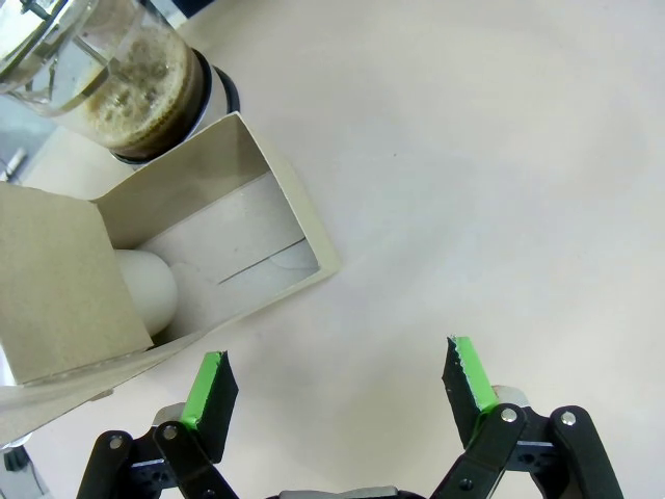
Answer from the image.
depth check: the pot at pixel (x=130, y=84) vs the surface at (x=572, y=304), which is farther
The surface at (x=572, y=304)
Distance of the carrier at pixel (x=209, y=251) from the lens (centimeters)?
25.7 cm
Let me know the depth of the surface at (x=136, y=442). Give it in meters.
0.088 m
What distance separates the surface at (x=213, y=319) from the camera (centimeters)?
25.2 cm
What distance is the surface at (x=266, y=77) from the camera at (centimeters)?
26.0 cm
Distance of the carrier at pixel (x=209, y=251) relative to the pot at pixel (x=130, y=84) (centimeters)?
12.8 cm
